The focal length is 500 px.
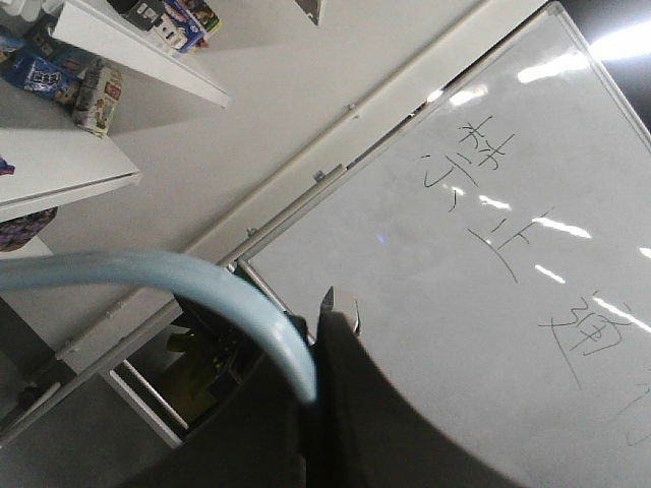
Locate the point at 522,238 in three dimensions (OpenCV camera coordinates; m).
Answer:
(0.430, 0.029, 1.058)

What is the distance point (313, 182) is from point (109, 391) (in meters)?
1.00

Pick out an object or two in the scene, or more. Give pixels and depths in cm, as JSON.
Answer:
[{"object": "whiteboard", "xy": [477, 254], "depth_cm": 106.6}, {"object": "blue handle", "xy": [202, 276], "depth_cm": 7.6}]

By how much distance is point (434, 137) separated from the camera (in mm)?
1046

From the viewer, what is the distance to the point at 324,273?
1089mm

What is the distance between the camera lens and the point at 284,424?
0.07m

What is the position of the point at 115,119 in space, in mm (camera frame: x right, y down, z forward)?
(-525, -273, 1298)

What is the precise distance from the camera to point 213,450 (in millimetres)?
64

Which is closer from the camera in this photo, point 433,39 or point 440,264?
point 440,264

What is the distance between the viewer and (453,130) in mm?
1043

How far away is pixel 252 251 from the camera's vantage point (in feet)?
3.57

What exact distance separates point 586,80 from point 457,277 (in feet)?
1.55

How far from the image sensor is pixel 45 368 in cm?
141.9

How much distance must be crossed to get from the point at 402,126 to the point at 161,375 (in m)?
1.29

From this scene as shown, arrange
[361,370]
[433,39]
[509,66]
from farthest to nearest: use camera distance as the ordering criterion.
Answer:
[433,39]
[509,66]
[361,370]

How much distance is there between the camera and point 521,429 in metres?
1.10

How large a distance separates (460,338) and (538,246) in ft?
0.84

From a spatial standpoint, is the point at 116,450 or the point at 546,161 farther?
the point at 116,450
